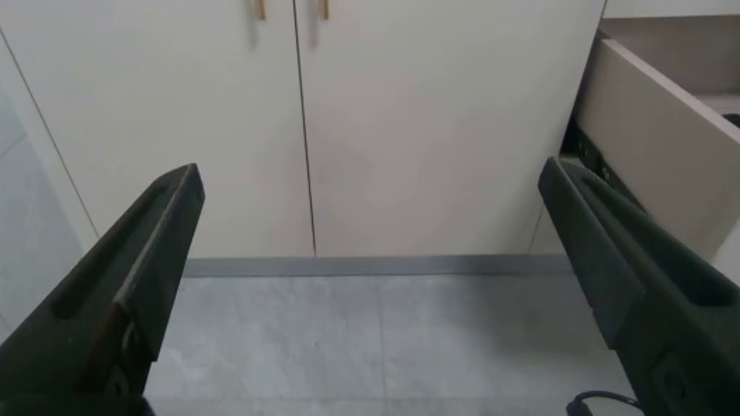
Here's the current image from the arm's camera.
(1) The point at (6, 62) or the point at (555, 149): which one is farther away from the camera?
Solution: That's the point at (555, 149).
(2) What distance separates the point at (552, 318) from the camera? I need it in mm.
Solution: That's 965 millimetres.
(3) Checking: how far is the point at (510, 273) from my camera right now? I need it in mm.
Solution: 1044 millimetres.
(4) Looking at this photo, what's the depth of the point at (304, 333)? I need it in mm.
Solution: Close to 916 millimetres.
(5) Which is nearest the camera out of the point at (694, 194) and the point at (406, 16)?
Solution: The closer one is the point at (694, 194).
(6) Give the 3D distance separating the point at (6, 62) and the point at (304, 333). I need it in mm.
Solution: About 671 millimetres, straight-line.
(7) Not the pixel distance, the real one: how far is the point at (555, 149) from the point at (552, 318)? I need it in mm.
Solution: I get 378 millimetres.
